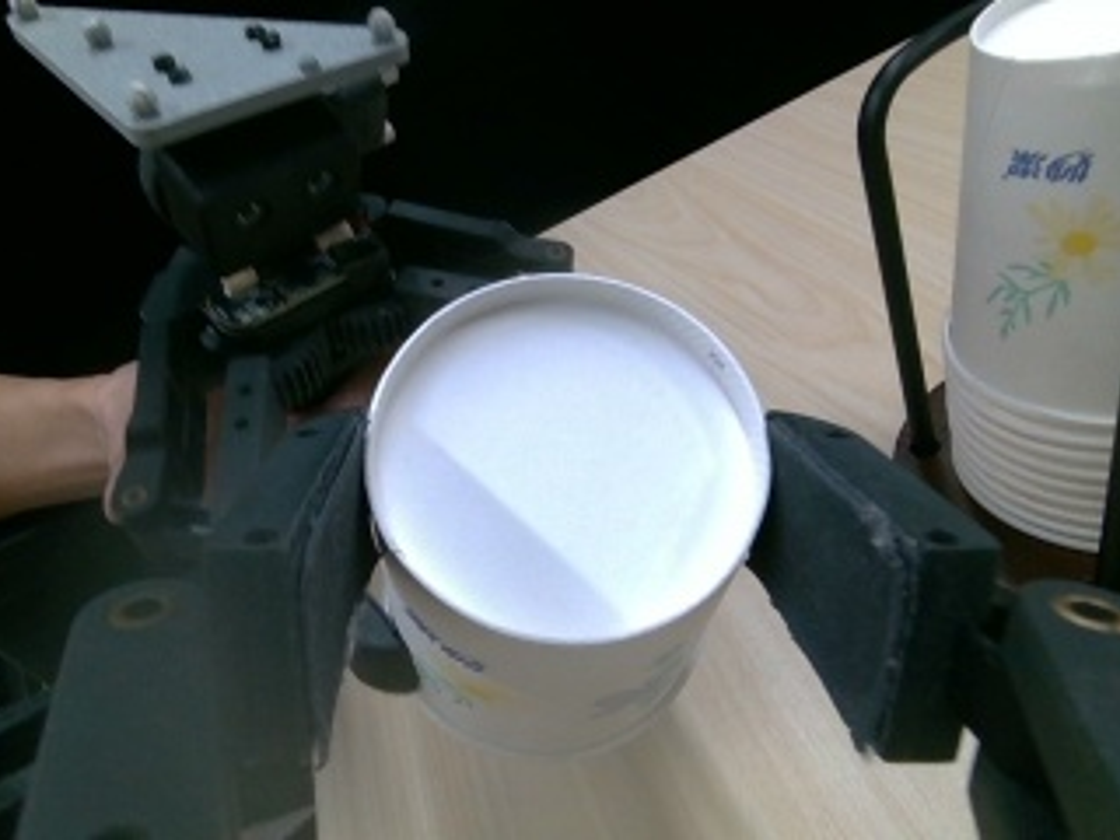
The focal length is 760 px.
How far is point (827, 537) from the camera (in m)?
0.083
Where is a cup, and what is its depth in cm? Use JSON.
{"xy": [565, 470], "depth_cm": 8.9}
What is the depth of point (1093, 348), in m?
0.158
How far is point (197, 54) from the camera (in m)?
0.162
